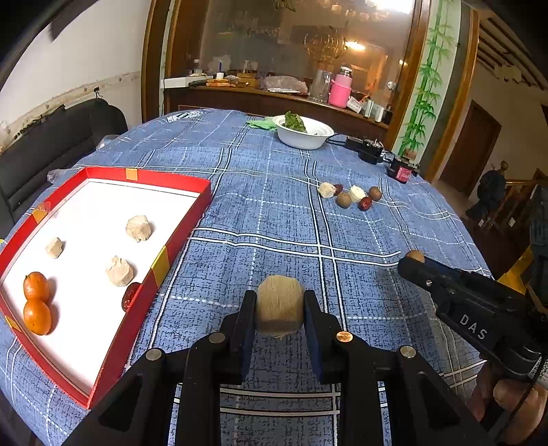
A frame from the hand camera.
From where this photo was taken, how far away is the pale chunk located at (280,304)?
4.0 inches
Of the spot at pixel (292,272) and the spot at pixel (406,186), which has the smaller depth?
The spot at pixel (292,272)
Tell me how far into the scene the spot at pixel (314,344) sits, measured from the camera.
3.2 inches
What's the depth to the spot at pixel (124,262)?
5.9 inches
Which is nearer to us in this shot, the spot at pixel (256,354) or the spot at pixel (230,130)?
The spot at pixel (256,354)
